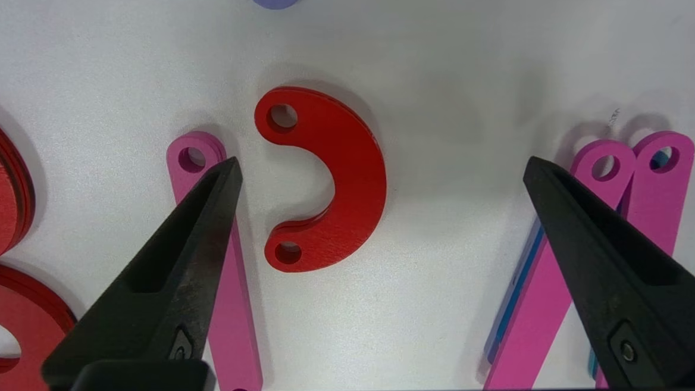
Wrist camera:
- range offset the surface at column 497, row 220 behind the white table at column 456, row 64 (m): 0.023
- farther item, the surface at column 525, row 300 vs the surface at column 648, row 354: surface at column 525, row 300
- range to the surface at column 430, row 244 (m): 0.151
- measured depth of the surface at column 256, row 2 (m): 0.111
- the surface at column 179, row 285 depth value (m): 0.078
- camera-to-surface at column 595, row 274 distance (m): 0.086
